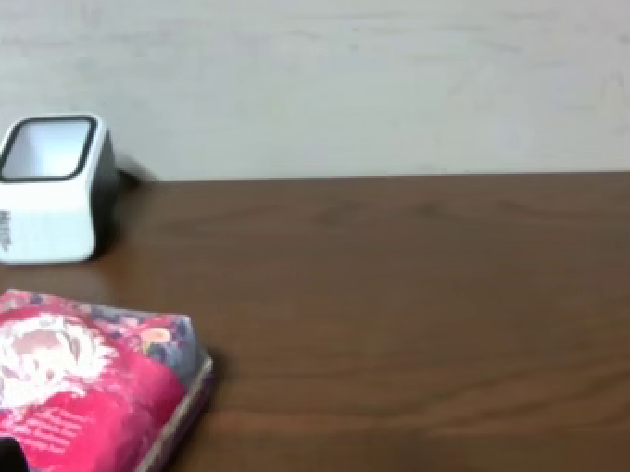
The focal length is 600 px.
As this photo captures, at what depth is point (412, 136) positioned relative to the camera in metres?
0.597

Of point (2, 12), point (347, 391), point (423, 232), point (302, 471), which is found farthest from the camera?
point (2, 12)

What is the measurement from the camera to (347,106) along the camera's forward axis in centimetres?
58.4

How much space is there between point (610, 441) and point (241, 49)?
438mm

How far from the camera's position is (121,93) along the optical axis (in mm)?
581

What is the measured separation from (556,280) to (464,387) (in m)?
0.142

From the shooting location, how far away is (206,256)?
0.487 metres

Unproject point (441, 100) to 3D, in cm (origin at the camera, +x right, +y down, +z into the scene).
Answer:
(12.1, -12.8, 58.1)

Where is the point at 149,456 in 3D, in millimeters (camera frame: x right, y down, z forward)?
(-75, 99, 266)

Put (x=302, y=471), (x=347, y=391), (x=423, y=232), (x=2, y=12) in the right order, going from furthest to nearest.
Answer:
(x=2, y=12), (x=423, y=232), (x=347, y=391), (x=302, y=471)

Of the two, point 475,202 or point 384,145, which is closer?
point 475,202

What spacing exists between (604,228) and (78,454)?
0.443 metres

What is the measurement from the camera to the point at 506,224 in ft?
1.687

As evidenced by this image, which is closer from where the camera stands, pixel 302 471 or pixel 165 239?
pixel 302 471

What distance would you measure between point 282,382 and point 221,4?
1.160 feet

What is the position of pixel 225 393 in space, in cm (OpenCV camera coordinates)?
(-5.2, 9.2, 34.5)

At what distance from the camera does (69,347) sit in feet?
0.936

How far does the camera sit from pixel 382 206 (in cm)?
55.6

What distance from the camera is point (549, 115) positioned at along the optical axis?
587 millimetres

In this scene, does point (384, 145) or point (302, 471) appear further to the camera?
point (384, 145)

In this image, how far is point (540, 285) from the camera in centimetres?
43.1

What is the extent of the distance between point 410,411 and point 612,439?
0.343ft

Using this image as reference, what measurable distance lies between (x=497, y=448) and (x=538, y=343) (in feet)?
0.316
